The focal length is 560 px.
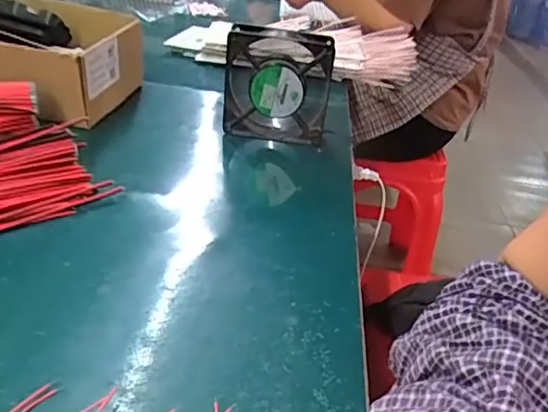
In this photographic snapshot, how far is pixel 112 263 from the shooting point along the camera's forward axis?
1.479 ft

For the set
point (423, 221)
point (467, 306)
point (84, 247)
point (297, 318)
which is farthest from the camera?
point (423, 221)

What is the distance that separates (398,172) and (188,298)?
37.70 inches

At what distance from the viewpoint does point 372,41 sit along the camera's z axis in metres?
0.907

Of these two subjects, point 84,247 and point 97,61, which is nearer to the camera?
point 84,247

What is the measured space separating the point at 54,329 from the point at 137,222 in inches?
5.45

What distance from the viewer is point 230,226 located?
516 mm

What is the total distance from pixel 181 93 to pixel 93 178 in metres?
0.288

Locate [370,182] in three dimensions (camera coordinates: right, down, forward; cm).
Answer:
(13.6, -3.1, 77.6)

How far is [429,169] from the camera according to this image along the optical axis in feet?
4.282

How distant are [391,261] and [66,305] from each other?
1421mm

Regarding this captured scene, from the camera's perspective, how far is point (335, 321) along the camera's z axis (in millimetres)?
405

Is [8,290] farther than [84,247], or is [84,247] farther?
[84,247]

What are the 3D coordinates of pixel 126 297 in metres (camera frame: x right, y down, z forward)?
(-0.108, 0.068, 0.409)

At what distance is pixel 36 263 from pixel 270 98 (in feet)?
1.048

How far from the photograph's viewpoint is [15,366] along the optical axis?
0.349m

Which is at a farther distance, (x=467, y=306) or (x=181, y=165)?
(x=181, y=165)

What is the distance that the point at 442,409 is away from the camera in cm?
25.7

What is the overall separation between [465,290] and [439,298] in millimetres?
20

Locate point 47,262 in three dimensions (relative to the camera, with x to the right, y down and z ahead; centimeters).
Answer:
(-17.9, 4.5, 44.6)

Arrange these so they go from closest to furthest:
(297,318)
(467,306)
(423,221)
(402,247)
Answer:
(467,306) < (297,318) < (423,221) < (402,247)

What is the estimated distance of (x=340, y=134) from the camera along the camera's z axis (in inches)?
27.02

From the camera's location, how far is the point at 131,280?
42.8 cm
